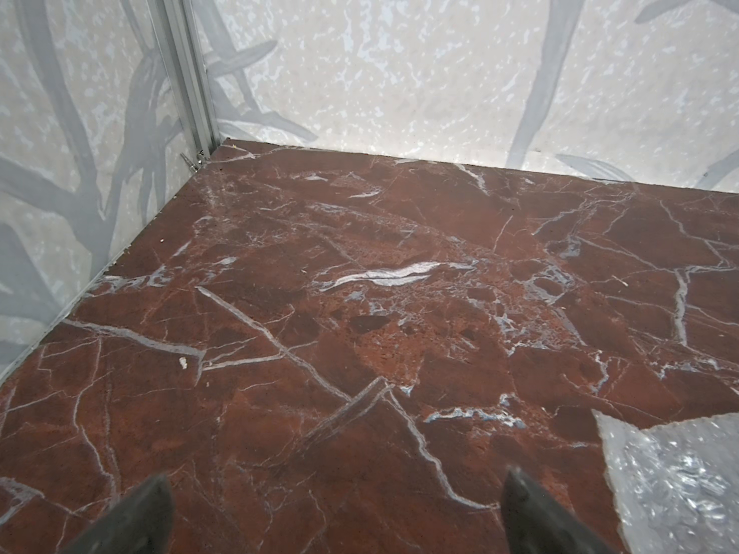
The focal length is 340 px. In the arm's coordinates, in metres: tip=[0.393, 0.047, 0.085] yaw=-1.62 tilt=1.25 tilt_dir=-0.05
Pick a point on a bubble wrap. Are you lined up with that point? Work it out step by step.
Bubble wrap: at (715, 495)
Where the gripper would land if lowered straight down: (333, 550)
Error right in the picture ~ 0.186 m
Error up in the picture ~ 0.021 m
Picture right, in the arm's axes = (cos(yaw), sin(yaw)) = (cos(-1.62), sin(-1.62)) = (-0.049, -0.999)
Picture up, in the arm's axes = (-sin(yaw), cos(yaw)) = (0.999, -0.049)
Move = error right * picture right + error up * picture up = 0.186 * (-0.049, -0.999) + 0.021 * (0.999, -0.049) = (0.012, -0.187) m
Goal = tip + move = (0.393, 0.047) + (0.012, -0.187) = (0.405, -0.140) m
Distance to move = sqrt(0.012**2 + (-0.187)**2) = 0.187 m
Lined up (within 0.02 m)? 0.187 >= 0.02, so no
